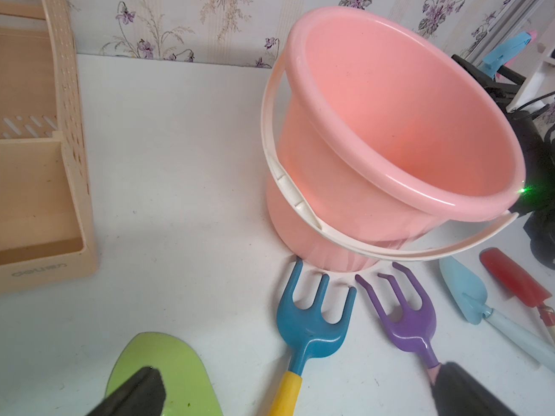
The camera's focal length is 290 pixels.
Q1. How much farther forward along the approach axis is the shovel located at (465,285) than the fingertips?
A) 0.24 metres
B) 0.12 metres
A1. A

Q2. gripper has to go right for the shovel located at (465,285)?
A) Yes
B) No
A2. A

